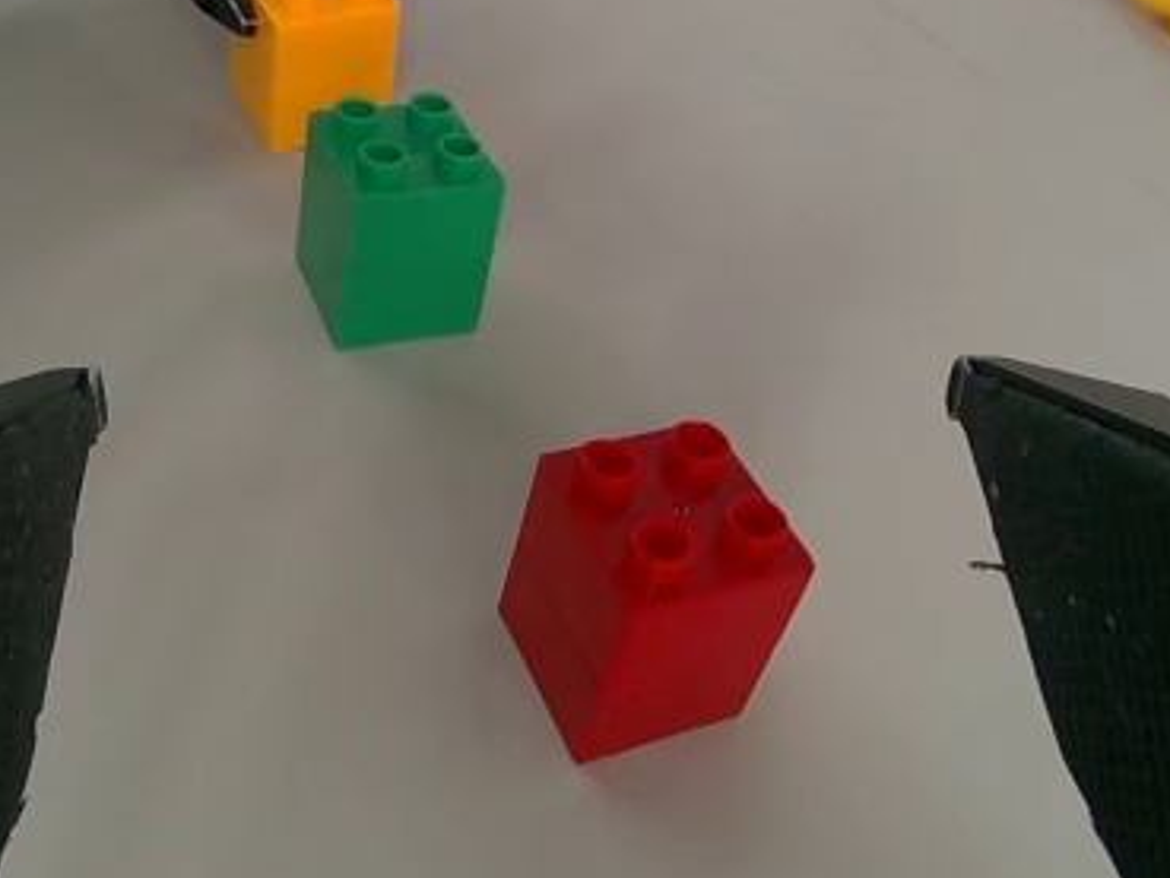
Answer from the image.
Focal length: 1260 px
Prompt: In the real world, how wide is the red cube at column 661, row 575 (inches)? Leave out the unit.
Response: 2.0

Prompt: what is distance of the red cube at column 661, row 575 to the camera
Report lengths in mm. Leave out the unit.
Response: 173

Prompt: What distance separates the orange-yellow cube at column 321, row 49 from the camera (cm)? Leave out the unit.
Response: 29.6

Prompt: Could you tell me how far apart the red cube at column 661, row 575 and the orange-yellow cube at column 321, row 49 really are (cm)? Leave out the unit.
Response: 16.8

